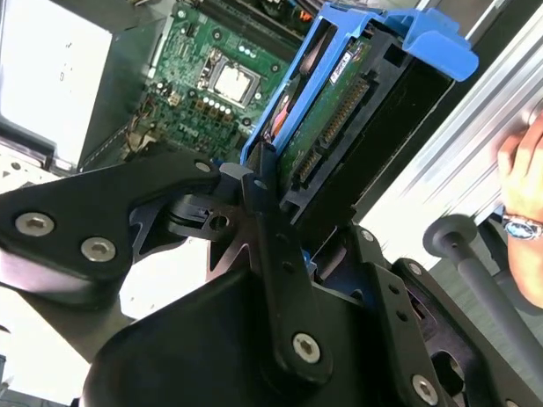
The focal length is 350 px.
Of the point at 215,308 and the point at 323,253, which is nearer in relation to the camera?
the point at 215,308

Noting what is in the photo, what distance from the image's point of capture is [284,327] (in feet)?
0.221

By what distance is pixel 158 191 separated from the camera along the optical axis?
0.092 meters

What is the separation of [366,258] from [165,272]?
21.77 inches

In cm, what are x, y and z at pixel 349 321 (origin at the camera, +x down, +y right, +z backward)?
(2.9, 2.0, -8.7)

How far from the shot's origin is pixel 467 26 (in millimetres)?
302

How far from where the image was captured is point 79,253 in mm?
66

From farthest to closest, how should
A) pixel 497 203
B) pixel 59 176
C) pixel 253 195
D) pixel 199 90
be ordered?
pixel 497 203 → pixel 199 90 → pixel 59 176 → pixel 253 195

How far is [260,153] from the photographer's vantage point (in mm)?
151

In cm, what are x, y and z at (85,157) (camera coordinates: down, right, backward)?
(-4.5, -18.1, -33.5)

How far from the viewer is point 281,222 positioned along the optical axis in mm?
99

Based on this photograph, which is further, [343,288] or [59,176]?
[59,176]

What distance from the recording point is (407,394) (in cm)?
6.8

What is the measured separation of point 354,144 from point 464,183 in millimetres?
460

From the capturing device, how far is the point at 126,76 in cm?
34.5

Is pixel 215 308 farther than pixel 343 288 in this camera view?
No

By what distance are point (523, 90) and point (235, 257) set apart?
0.487m

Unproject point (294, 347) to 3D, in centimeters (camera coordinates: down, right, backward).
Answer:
(2.7, 0.4, -6.5)

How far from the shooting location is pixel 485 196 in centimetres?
51.3

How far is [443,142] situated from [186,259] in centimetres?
43.5

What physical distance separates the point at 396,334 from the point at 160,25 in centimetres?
40.5

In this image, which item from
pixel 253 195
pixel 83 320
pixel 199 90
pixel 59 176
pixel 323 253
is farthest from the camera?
pixel 199 90

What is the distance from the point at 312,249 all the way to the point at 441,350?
0.053 metres
